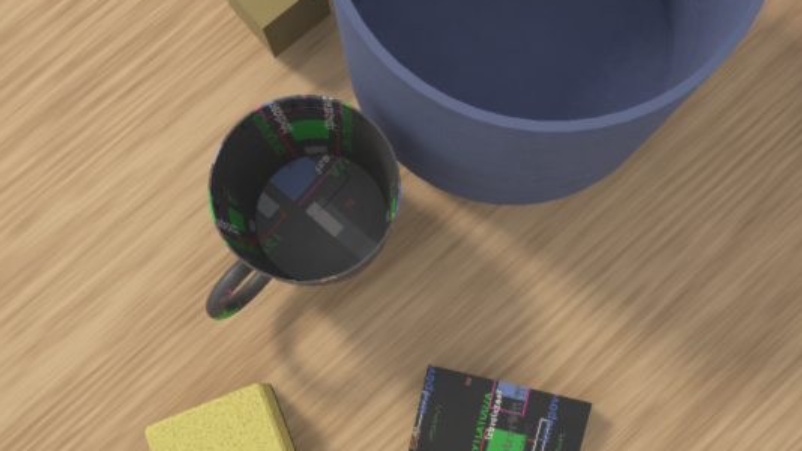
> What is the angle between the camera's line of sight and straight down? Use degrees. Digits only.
11
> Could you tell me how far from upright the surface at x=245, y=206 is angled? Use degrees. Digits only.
7
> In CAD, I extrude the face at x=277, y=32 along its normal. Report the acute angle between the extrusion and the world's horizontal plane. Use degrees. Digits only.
0
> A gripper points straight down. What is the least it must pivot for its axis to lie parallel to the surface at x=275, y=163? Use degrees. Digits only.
9
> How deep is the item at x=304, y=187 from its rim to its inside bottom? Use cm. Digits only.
8
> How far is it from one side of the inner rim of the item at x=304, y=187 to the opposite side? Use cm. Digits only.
10
